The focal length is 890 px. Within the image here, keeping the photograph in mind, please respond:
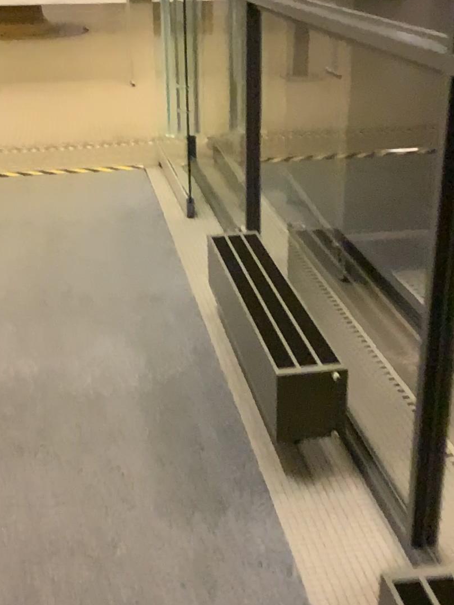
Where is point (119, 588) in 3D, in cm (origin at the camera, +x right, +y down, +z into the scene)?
(-24, 65, 201)

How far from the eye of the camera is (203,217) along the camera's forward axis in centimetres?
449

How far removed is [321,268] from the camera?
3335mm

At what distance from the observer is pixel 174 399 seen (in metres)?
2.83

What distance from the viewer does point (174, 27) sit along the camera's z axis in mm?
4414

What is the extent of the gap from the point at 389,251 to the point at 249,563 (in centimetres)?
223

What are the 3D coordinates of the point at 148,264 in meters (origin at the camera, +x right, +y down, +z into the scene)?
(-0.35, -0.17, 3.95)

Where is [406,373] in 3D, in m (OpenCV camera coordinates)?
(0.50, 0.20, 2.51)

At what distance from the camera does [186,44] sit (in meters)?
4.45

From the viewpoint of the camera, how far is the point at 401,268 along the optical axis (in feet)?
12.7

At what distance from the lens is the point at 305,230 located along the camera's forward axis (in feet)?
12.1

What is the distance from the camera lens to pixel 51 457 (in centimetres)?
252

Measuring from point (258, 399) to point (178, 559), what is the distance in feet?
2.54

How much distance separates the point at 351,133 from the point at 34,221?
1.73m

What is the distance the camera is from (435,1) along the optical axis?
163 inches
